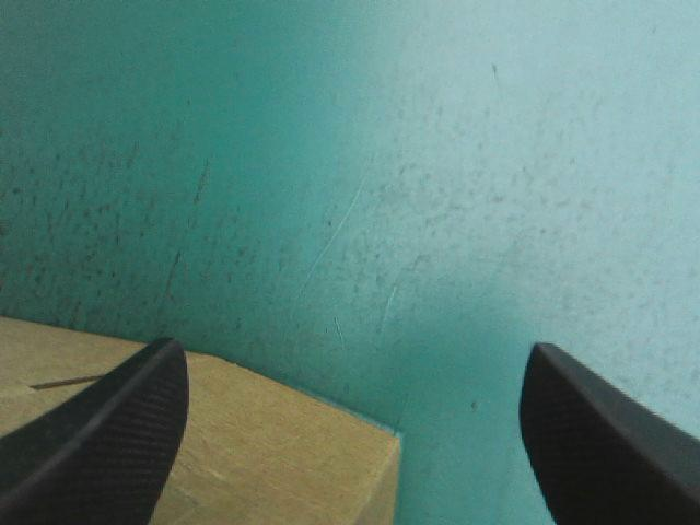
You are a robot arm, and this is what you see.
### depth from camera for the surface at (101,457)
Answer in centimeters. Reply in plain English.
The range from the camera to the surface at (101,457) is 8.4 centimeters.

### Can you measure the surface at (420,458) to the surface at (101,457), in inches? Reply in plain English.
The segment joining the surface at (420,458) and the surface at (101,457) has a length of 8.0 inches.

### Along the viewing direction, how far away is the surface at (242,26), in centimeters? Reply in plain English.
From where the picture was taken, the surface at (242,26) is about 31.4 centimeters away.

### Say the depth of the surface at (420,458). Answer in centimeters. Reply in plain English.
The distance from the camera to the surface at (420,458) is 26.1 centimeters.

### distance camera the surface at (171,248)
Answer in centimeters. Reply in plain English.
Seen from the camera, the surface at (171,248) lies at a depth of 30.4 centimeters.

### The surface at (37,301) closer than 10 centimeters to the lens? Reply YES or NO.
NO

